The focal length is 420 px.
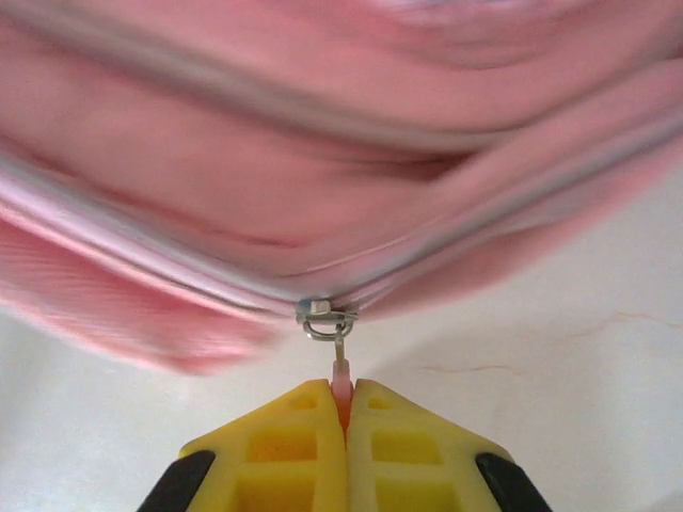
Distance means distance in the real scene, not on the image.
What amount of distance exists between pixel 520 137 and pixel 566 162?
0.018 meters

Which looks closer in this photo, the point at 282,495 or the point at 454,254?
the point at 282,495

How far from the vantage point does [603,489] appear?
0.171 metres

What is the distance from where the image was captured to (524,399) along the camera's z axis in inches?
6.84

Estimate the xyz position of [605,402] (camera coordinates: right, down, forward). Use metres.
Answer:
(0.109, 0.060, 0.170)

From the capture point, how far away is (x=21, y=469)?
7.80 inches

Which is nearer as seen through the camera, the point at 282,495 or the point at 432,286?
the point at 282,495

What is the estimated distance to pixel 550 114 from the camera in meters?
0.152

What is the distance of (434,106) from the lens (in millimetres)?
153

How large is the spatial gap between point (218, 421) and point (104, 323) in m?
0.066

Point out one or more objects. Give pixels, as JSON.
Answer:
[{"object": "metal slider", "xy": [323, 314]}]

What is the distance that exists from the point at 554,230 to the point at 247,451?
0.151 meters

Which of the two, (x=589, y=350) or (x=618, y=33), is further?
(x=589, y=350)

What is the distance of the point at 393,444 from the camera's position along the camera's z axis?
7.3 cm

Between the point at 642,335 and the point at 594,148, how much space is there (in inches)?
3.15

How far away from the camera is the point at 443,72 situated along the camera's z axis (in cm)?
15.2

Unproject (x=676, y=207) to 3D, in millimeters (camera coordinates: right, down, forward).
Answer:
(135, -19, 166)

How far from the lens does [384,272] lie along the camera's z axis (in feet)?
0.506
